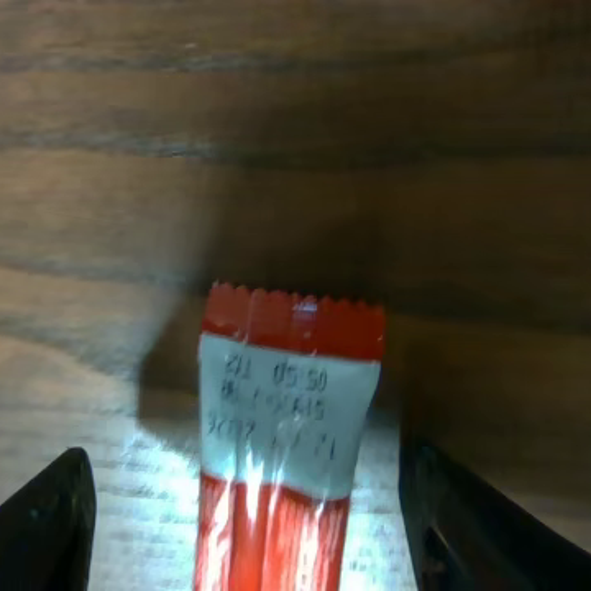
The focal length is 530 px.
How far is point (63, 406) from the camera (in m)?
0.114
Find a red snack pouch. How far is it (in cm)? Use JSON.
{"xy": [291, 352], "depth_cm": 8.7}
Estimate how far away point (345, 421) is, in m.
0.087
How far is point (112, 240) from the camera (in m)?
0.104
